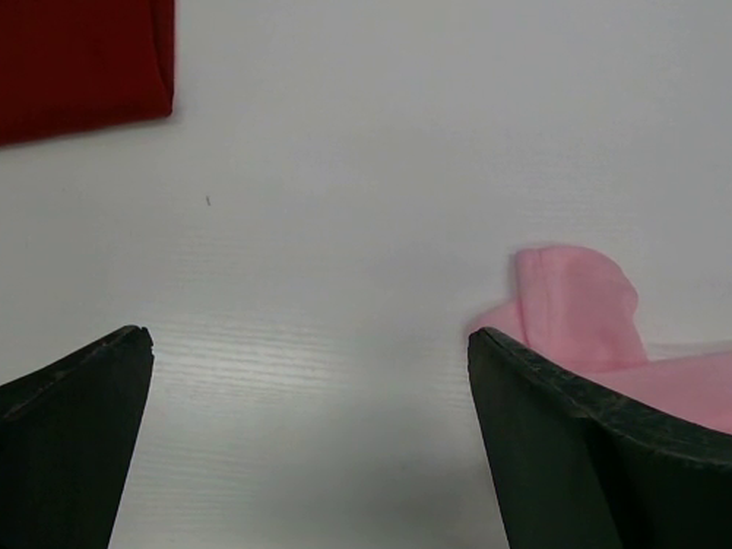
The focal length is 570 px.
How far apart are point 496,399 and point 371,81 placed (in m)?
0.298

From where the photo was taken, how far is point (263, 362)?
33.6 centimetres

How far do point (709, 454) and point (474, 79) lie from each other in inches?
13.95

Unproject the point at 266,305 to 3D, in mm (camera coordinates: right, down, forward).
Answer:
(-60, 19, 343)

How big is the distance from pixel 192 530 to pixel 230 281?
144 millimetres

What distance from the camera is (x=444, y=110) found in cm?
37.9

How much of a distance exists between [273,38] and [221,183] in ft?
0.358

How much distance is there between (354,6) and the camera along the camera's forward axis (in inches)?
15.47

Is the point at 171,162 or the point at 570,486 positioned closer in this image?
the point at 570,486

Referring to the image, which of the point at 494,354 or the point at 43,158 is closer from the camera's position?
the point at 494,354

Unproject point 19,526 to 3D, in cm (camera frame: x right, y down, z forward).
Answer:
(-5.3, 3.9, 8.4)

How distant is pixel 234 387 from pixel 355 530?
10.6 centimetres

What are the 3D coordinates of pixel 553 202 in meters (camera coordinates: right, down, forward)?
(0.118, -0.046, 0.369)

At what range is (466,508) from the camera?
325 millimetres

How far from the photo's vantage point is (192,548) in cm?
31.0

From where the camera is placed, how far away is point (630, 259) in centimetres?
36.4

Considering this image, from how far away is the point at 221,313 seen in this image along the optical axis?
1.118ft

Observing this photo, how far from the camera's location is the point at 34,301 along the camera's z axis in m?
0.335

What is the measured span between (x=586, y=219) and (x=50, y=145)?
347mm

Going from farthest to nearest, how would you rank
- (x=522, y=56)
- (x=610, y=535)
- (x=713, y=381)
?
1. (x=522, y=56)
2. (x=713, y=381)
3. (x=610, y=535)

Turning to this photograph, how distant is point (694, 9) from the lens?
0.407m

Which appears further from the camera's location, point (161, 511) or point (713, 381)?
point (713, 381)

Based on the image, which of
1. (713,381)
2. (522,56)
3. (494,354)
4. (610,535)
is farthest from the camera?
(522,56)
